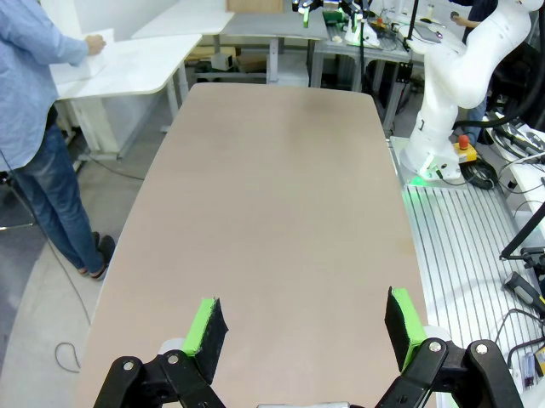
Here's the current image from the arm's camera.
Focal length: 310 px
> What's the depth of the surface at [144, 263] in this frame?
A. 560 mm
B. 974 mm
A
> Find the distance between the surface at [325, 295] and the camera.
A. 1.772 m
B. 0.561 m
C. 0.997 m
B
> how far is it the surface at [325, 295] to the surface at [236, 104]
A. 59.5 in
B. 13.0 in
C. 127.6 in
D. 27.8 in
D
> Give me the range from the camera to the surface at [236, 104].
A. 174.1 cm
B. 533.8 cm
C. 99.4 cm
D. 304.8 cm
C
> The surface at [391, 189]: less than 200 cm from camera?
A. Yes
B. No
A
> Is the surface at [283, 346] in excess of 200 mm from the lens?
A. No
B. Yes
B
